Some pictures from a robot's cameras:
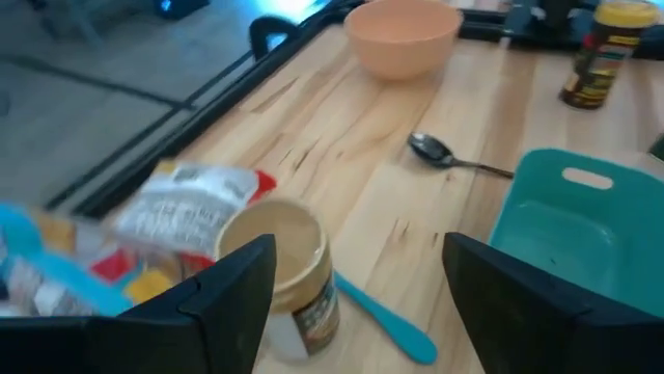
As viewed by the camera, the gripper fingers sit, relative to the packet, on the right.
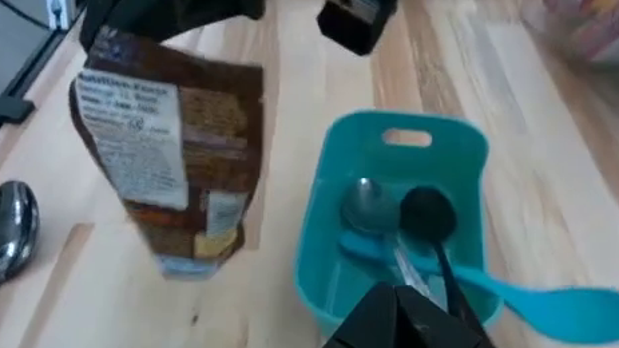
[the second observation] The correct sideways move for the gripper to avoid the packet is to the right.
